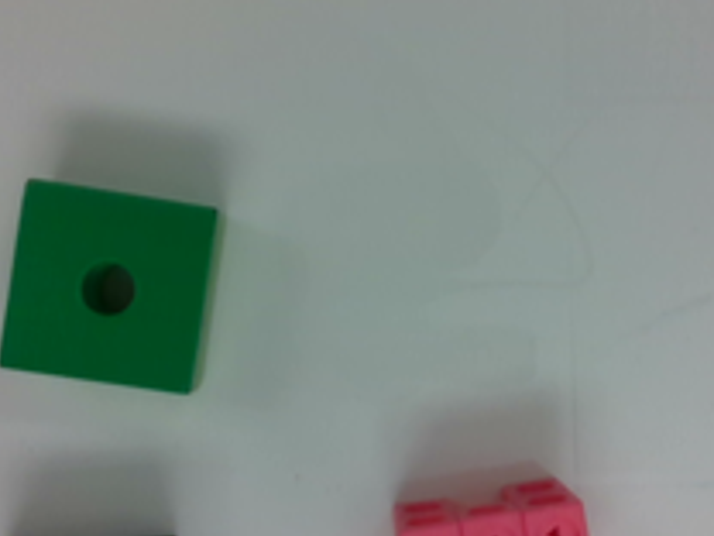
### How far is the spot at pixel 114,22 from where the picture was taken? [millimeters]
356

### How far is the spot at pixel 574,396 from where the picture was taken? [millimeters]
355

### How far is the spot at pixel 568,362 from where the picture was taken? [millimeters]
355

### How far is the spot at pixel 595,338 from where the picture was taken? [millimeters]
355

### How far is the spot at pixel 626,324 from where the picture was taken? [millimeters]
356

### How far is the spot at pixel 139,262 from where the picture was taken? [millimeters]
326

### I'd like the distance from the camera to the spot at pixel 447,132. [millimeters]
357

